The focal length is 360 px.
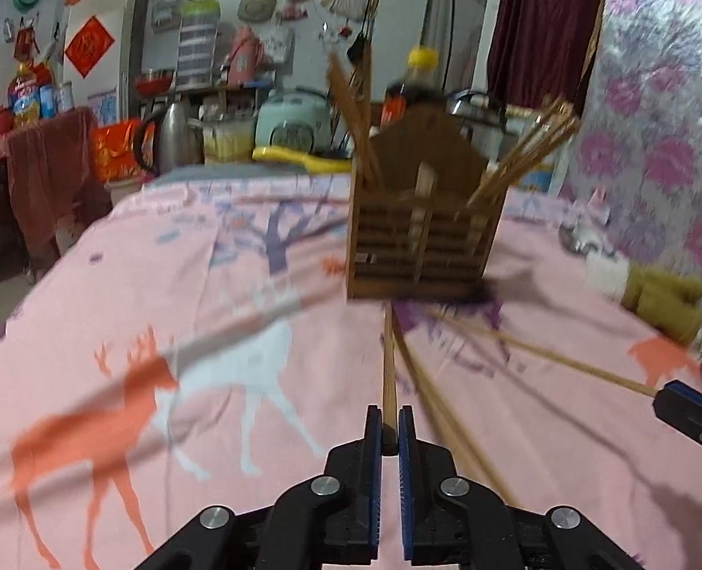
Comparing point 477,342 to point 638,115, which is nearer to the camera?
point 477,342

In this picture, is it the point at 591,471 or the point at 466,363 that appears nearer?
the point at 591,471

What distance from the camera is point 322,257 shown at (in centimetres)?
43.0

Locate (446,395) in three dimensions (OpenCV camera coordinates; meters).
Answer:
(0.073, 0.085, 0.258)

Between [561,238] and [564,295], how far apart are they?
0.714 ft

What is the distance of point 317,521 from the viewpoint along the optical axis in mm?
63

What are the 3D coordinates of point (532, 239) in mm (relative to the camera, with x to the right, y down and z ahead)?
(310, -86, 559)

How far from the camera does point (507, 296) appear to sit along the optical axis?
0.387 metres

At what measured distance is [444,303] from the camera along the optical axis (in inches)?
14.28

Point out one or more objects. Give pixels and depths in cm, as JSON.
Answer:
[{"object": "brown slatted wooden holder", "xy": [424, 239], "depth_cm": 33.9}, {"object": "pink deer-print cloth", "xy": [203, 292], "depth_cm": 35.4}, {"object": "dark bottle", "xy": [415, 88], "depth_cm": 35.8}]

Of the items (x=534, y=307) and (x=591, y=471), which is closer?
(x=591, y=471)

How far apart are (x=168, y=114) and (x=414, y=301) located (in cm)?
92.5

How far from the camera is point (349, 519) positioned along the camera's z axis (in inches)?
2.50

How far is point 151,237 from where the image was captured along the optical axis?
1.529ft

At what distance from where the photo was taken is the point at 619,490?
0.566 feet

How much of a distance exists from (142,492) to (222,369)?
4.71 inches

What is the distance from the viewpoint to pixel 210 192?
0.604m

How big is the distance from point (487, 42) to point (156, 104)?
193.2cm
